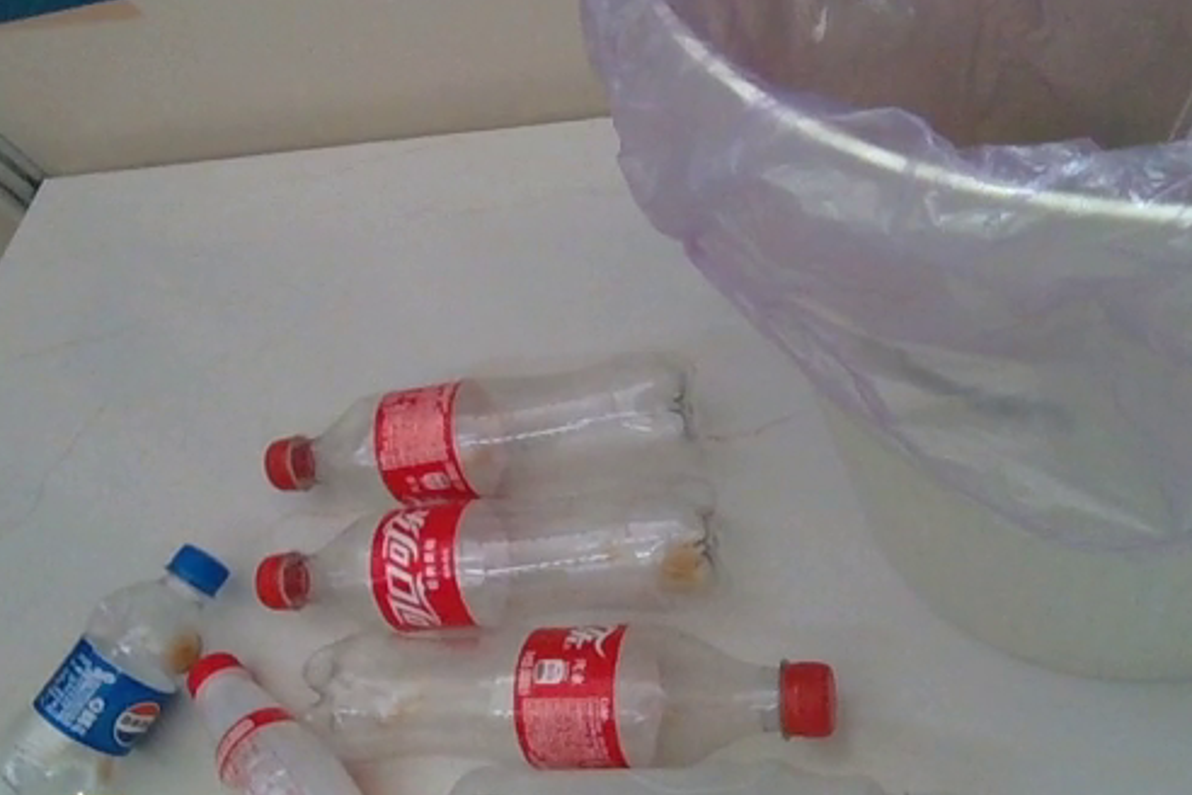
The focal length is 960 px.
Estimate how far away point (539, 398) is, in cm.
46.9
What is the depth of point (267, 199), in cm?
70.3
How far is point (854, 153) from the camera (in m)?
0.15
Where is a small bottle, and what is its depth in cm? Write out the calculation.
Location: (556, 696)
Edges: (570, 628), (570, 767)
Size in the image = 767 - 628 = 139 px
True size ≈ 5.7 cm
Distance = focal length × true size / size in the image = 960 × 5.7 / 139 = 39.4 cm
